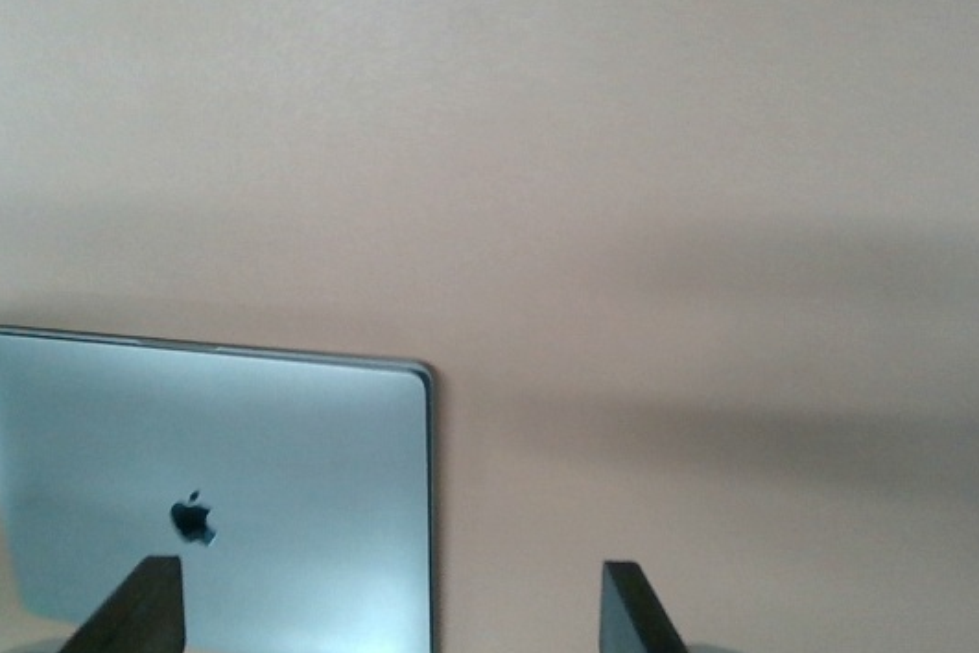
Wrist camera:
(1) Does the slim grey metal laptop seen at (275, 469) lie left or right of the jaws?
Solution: Left.
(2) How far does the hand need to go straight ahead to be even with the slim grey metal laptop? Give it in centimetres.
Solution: Roughly 25.1 cm.
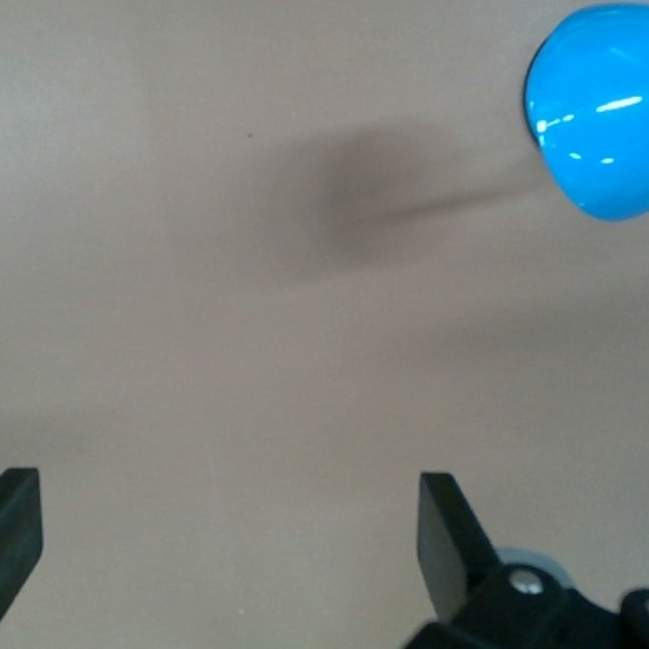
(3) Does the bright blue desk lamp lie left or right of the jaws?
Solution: Right.
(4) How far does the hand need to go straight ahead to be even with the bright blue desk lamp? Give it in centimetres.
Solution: Roughly 16.5 cm.
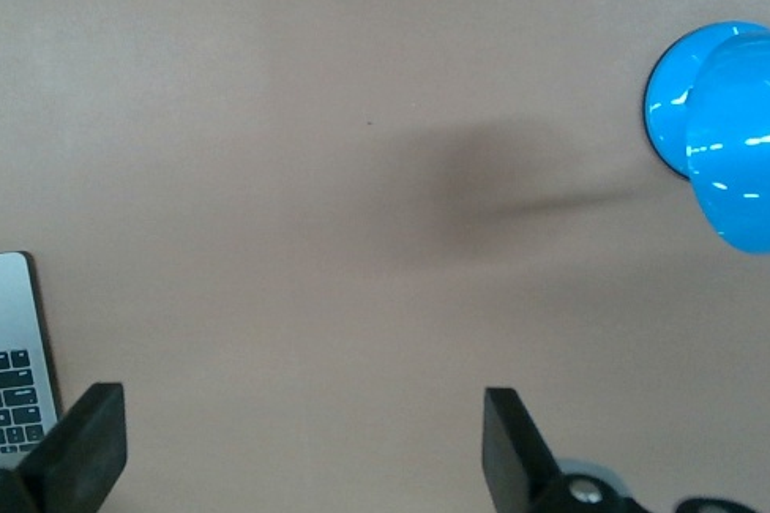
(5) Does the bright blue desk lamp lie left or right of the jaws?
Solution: Right.
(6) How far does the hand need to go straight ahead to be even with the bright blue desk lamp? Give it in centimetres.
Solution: Roughly 14.5 cm.
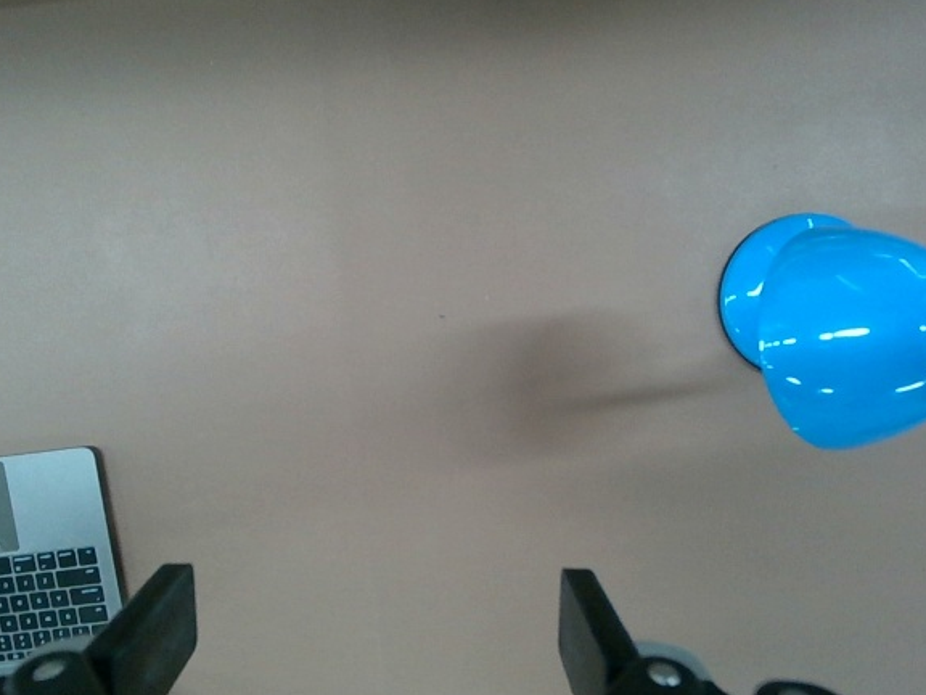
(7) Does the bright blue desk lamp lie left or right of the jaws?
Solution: Right.
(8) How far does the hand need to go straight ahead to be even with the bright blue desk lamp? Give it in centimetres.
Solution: Roughly 14.7 cm.
